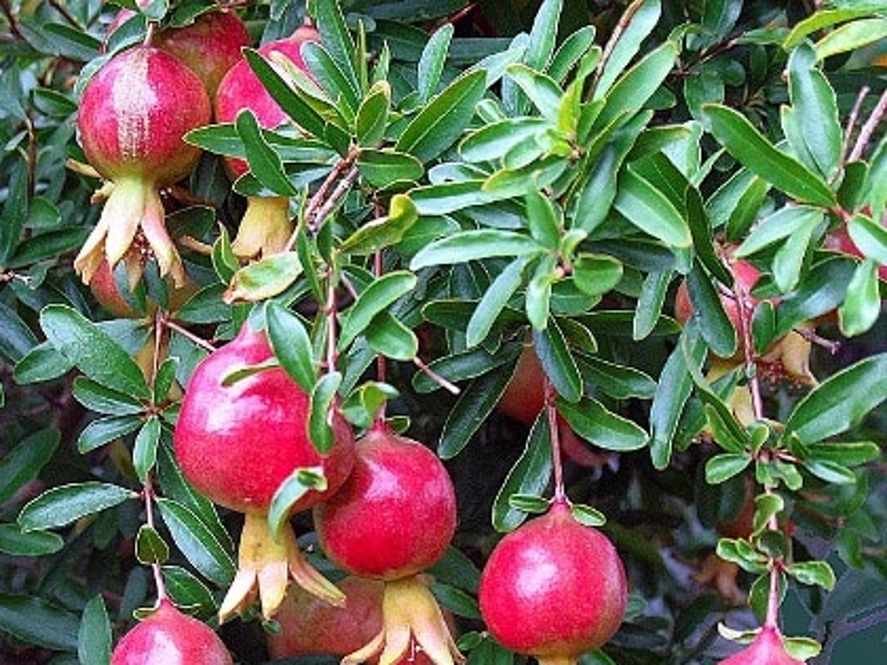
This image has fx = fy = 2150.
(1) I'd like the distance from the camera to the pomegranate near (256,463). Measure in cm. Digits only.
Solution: 53.7
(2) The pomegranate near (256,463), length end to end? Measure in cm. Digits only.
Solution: 7.2
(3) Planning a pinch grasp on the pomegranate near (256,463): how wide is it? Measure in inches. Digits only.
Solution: 1.7
